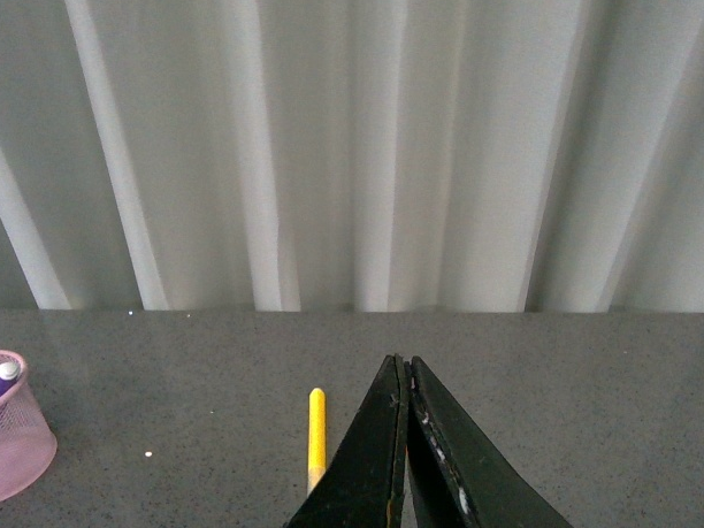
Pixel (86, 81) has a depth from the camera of 469 mm.
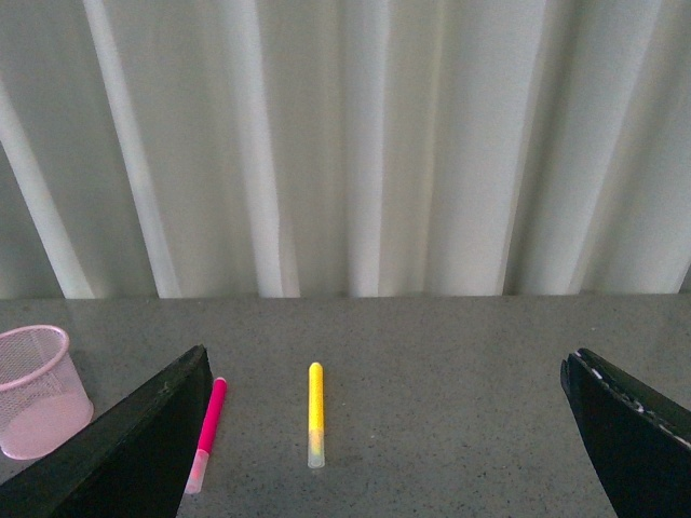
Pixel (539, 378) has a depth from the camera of 492 mm.
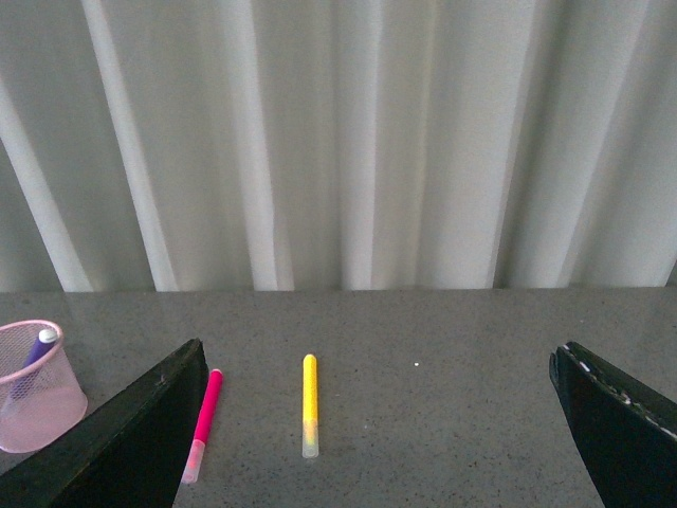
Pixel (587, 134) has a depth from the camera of 527 mm.
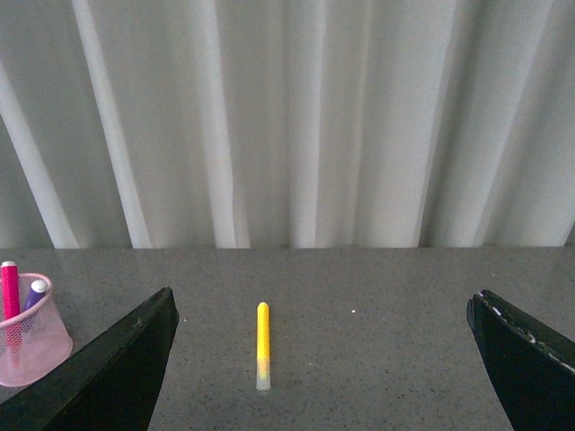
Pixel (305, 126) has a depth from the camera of 547 mm.
